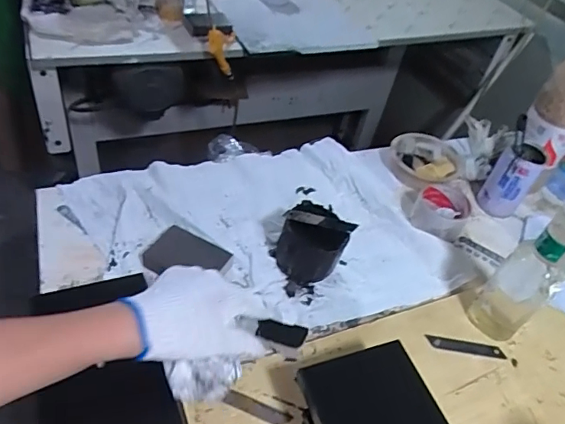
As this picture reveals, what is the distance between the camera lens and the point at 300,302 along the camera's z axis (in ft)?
2.076

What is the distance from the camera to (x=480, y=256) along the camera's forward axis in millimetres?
760

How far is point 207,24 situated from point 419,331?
2.970 feet

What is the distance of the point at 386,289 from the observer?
2.217 feet

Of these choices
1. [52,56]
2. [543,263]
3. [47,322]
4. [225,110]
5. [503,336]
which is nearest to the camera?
[47,322]

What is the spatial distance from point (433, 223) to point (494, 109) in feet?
3.322

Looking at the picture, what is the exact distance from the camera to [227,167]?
2.669 feet

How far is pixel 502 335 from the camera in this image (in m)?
0.629

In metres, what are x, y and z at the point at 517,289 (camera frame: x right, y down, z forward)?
(0.272, 0.090, 0.561)

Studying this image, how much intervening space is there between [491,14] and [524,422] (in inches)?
48.57

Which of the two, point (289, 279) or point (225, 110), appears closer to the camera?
point (289, 279)

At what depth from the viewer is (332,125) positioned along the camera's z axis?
219.2cm

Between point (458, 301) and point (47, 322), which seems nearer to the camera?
point (47, 322)

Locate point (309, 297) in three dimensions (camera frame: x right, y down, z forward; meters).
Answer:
(0.036, 0.115, 0.641)

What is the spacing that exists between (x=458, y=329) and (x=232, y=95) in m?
1.243

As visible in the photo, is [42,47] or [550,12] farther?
[550,12]

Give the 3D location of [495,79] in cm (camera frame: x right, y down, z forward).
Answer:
(66.8, -41.8, 152.3)

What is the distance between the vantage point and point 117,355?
37.8 cm

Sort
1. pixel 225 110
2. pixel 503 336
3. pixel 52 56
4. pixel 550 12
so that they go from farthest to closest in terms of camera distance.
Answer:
pixel 225 110, pixel 550 12, pixel 52 56, pixel 503 336

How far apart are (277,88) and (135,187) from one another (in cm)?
120.0

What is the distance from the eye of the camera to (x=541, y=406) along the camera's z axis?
57.0cm

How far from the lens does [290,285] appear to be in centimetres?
65.0

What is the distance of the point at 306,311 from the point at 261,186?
242mm
